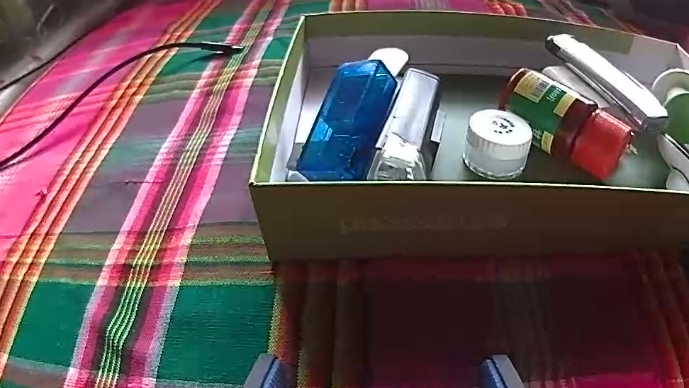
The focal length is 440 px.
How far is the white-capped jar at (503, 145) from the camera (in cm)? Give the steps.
Real span ≈ 2.6 cm
Opposite edges: (465, 140), (529, 150)
Apparent span = sqrt((529 - 465)^2 + (150 - 140)^2) = 65 px
Distance = focal length * real span / apparent span = 440 * 2.6 / 65 = 17.6 cm
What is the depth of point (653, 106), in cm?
17.0
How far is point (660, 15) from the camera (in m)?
0.317
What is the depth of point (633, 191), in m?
0.124
